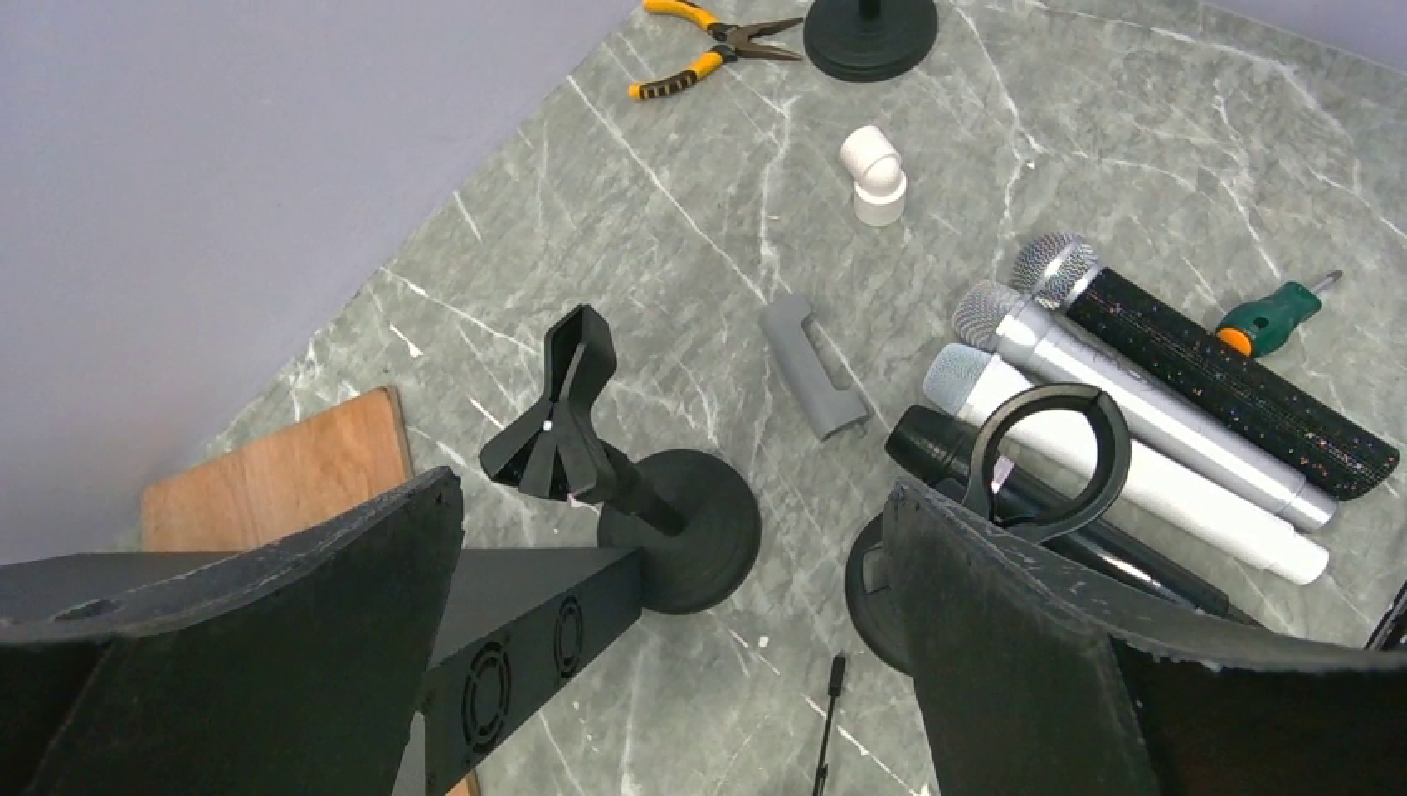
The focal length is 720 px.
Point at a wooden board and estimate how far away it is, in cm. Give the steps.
Position in the image: (306, 473)
Edge pixels: (144, 543), (401, 432)
Size in pixels = √((401 - 144)² + (543 - 432)²) = 280 px
True size ≈ 22.6 cm
Depth = focal length × true size / size in pixels = 720 × 22.6 / 280 = 58.1 cm
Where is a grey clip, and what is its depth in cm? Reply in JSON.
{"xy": [833, 407], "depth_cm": 47.7}
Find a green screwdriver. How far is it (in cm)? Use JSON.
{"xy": [1258, 324], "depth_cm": 43.4}
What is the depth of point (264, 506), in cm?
54.3
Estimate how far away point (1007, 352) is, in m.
0.45
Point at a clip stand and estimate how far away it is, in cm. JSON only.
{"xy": [681, 504], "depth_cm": 47.5}
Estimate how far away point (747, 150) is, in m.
0.59
